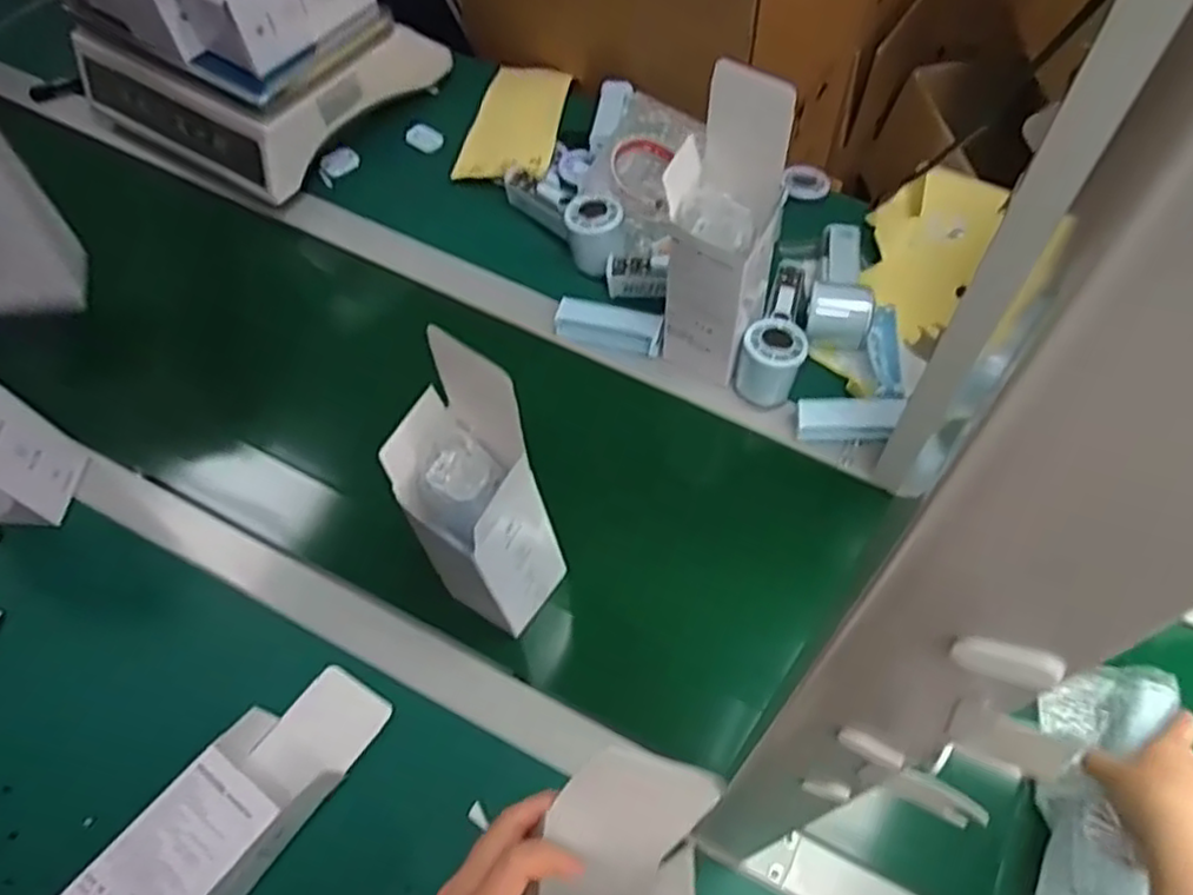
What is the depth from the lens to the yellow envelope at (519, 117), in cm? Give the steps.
Edges: (528, 68), (496, 181)
Real size parallel to the image plane ≈ 13.2 cm
Size in pixels = √((528 - 496)² + (181 - 68)²) = 117 px
Focal length ≈ 760 px
Depth = focal length × real size / size in pixels = 760 × 13.2 / 117 = 85.7 cm
